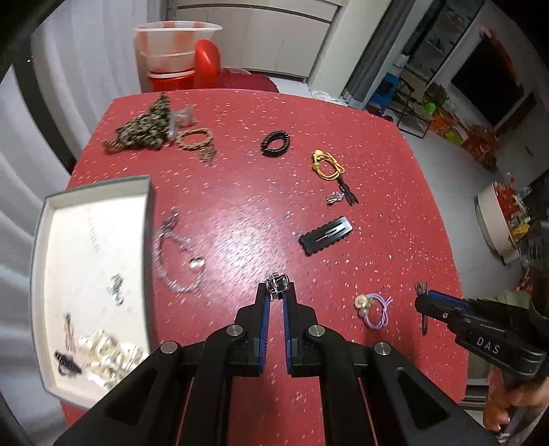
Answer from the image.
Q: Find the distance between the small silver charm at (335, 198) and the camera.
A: About 31.7cm
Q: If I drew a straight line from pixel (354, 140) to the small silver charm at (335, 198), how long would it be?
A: About 18.1cm
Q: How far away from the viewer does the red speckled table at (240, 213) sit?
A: About 27.4cm
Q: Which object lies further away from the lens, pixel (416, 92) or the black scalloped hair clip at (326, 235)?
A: Pixel (416, 92)
